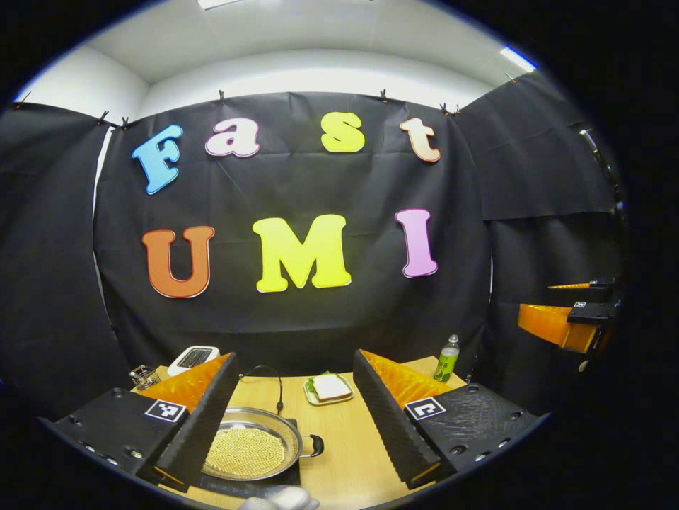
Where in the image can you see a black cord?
(280, 406)

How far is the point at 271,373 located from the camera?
70.7 centimetres

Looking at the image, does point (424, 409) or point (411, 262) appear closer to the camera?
point (424, 409)

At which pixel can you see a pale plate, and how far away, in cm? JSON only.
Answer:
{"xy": [312, 397], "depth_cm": 55.9}

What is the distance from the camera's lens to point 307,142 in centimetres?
76.8

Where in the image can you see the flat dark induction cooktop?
(274, 481)

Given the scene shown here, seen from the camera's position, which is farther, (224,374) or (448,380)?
(448,380)

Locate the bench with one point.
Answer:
[344, 453]

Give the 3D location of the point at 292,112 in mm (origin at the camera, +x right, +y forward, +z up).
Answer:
(-162, 750, 668)

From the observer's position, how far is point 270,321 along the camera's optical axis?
28.89 inches

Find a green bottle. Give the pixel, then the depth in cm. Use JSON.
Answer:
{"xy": [447, 359], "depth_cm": 54.4}

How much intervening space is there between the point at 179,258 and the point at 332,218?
57.7 centimetres

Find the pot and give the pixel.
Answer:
[252,450]

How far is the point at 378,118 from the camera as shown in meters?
0.845

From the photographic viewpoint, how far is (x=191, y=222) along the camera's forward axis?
66.2cm

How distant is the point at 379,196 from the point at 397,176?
0.451ft

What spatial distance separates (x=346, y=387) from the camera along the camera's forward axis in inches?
22.86

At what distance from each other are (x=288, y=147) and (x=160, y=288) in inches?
30.46

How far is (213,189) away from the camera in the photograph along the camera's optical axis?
68.2 cm

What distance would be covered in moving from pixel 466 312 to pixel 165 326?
1.243 meters

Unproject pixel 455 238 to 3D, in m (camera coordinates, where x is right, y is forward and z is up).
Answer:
(0.500, 0.873, 0.079)

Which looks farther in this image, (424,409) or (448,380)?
(448,380)

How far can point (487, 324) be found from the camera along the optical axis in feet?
2.778
